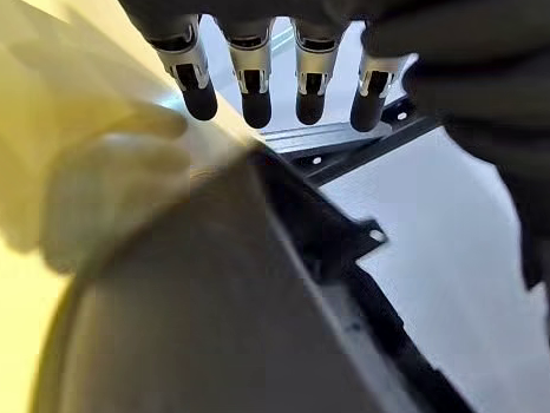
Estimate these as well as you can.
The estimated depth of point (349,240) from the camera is 0.127 m.
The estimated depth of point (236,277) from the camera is 0.127 m.
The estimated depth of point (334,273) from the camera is 0.123 m.
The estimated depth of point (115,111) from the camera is 0.177 m.
